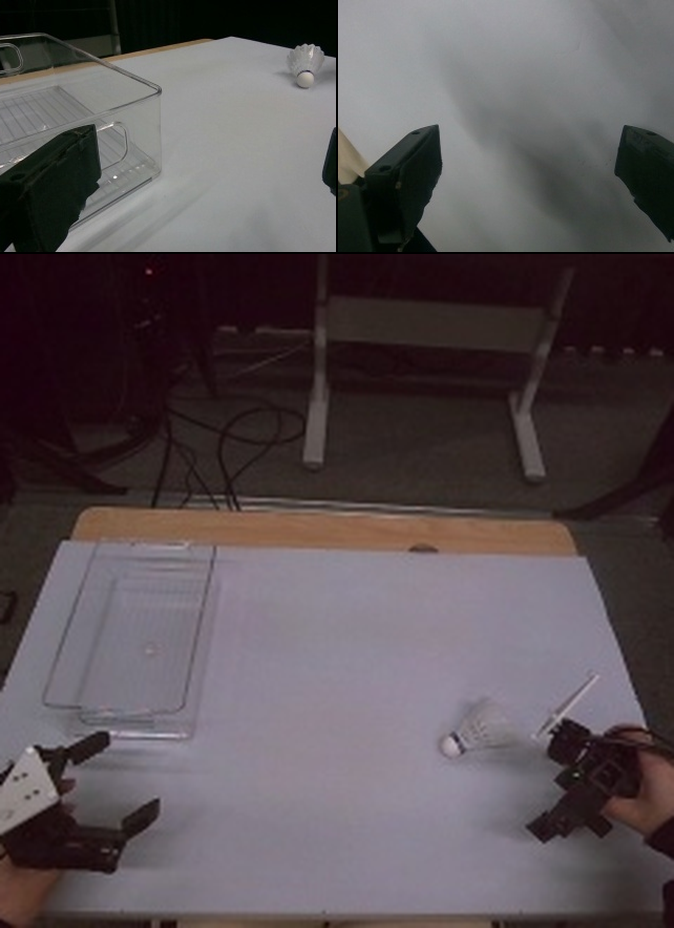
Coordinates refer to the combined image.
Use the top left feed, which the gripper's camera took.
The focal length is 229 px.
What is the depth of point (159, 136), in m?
0.176
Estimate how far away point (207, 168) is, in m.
0.211
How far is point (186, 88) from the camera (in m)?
0.361
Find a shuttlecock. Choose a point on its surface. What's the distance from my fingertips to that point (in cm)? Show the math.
Where the fingertips would meet: at (209, 141), depth ≈ 11.4 cm
Shuttlecock: at (304, 62), depth ≈ 39.2 cm
Forward = object depth − fingertip depth = 39.2 − 11.4 = 27.8 cm
Right of the fingertips ≈ 18.9 cm
Down from the fingertips ≈ -11.8 cm
Distance = √(forward² + right² + down²) = √(27.8² + 18.9² + (-11.8)²) = 35.6 cm
